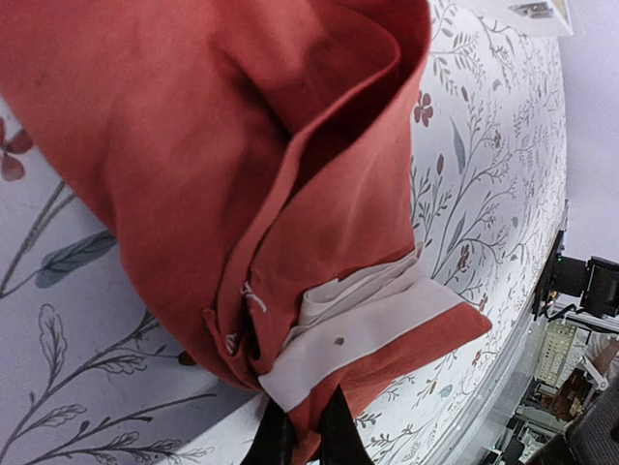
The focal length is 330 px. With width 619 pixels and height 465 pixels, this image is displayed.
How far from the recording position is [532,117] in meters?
0.264

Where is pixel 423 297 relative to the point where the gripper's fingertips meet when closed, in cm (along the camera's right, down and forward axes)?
(3.8, -2.9, 0.9)

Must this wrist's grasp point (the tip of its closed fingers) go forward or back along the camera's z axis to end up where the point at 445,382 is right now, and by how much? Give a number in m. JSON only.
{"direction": "forward", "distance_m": 0.114}

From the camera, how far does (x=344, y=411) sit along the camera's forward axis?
74mm

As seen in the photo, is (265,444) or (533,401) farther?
(533,401)

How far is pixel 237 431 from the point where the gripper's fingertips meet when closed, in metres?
0.029

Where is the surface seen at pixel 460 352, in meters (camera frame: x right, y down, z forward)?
(0.114, 0.092, 0.214)

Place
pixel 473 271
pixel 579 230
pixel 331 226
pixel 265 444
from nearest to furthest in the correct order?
pixel 265 444
pixel 331 226
pixel 473 271
pixel 579 230

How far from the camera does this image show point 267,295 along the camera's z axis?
0.257ft

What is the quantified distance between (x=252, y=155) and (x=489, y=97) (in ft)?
0.602

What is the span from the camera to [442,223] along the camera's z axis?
156 millimetres

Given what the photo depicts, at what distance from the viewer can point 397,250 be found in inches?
4.38

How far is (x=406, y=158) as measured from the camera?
10.1 centimetres

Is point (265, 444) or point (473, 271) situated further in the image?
point (473, 271)

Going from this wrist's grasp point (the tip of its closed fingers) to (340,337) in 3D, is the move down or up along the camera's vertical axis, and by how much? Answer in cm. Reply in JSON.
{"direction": "up", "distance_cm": 2.1}

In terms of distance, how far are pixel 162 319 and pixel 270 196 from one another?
0.119ft

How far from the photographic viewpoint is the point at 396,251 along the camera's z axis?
111 millimetres

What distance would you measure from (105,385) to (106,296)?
0.024m

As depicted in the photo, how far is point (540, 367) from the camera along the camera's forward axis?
0.712 m

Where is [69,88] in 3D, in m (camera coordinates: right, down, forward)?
(-0.042, -0.024, 0.044)

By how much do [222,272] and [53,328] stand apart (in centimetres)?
4.3

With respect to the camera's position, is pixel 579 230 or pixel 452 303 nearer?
pixel 452 303

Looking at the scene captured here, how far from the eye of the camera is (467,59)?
156 millimetres

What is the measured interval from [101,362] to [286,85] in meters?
0.080

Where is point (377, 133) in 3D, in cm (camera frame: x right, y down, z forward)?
(1.6, -2.1, 7.1)

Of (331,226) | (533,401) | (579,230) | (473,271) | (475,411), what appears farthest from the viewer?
(533,401)

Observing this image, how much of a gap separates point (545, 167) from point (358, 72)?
380mm
